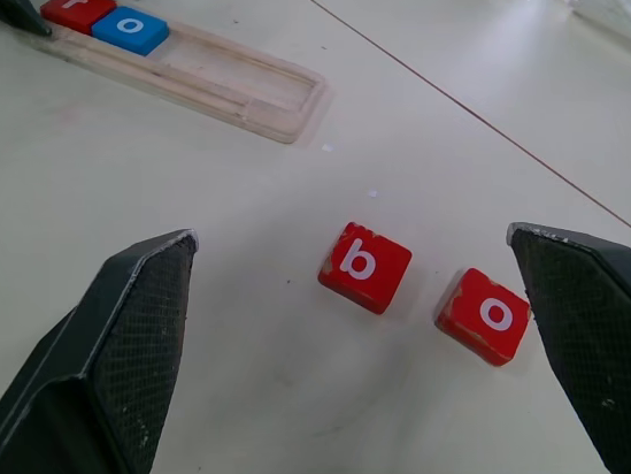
> I'd like the distance from the camera to the spot at pixel (329, 132). Answer in cm.
23.3
> Between the spot at pixel (329, 132) and the spot at pixel (286, 437), what's the distance, in cm?
14.6
> Which is nearer to the camera, would you say: the spot at pixel (585, 180) or the spot at pixel (332, 346)?
spot at pixel (332, 346)
> Camera distance of the spot at pixel (286, 437), in cm?
15.2
> From the camera, how far is the spot at pixel (433, 349), in cm?
18.0
> Which sits further from the lens, the spot at pixel (606, 463) or the spot at pixel (495, 161)?
spot at pixel (495, 161)
